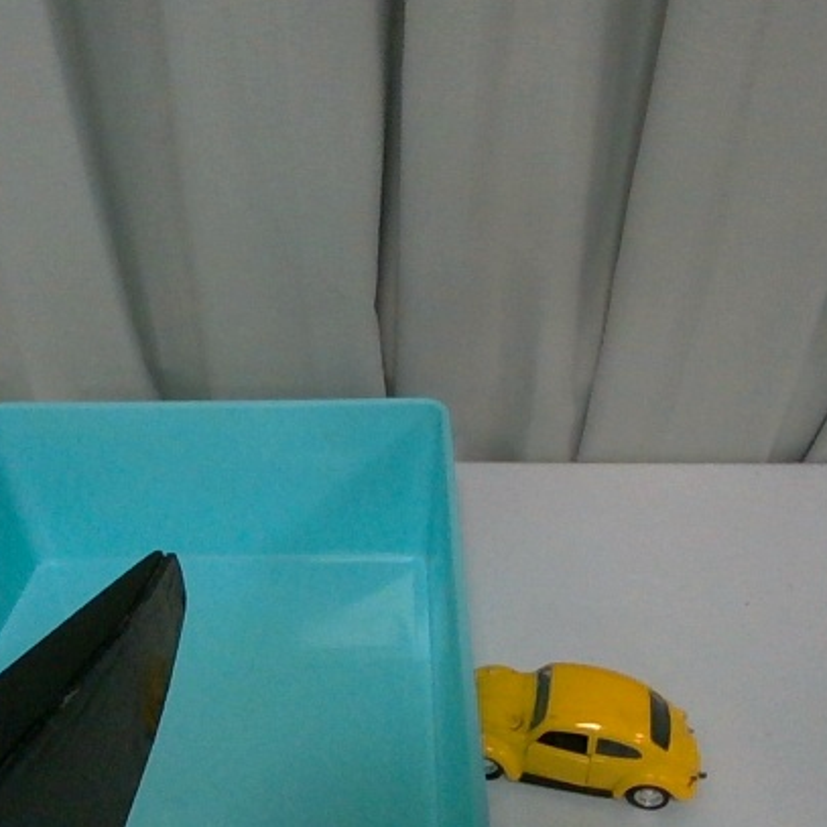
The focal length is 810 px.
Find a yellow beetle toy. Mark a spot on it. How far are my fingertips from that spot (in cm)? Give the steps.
Where the fingertips would meet: at (495, 558), depth ≈ 10.2 cm
Yellow beetle toy: at (588, 734), depth ≈ 32.5 cm
Forward = object depth - fingertip depth = 32.5 - 10.2 = 22.3 cm
Right of the fingertips ≈ 5.7 cm
Down from the fingertips ≈ 11.8 cm
Total distance = √(forward² + right² + down²) = √(22.3² + 5.7² + 11.8²) = 25.9 cm
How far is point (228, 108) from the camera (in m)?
0.40
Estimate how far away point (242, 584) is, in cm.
44.0
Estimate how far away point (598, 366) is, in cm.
49.4
